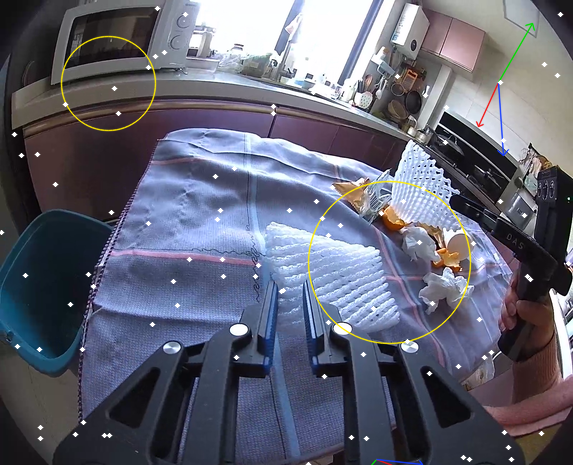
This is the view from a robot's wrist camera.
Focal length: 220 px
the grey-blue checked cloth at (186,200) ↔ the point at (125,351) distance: 15.1 cm
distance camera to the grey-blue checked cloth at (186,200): 20.1 cm
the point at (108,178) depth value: 39.8 cm
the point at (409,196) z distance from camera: 23.1 cm
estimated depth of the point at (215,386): 4.9 cm
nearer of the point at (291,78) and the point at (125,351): the point at (125,351)
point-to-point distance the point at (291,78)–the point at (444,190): 113.8 cm
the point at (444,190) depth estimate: 19.7 cm
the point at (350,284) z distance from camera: 15.1 cm
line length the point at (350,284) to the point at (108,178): 57.3 cm
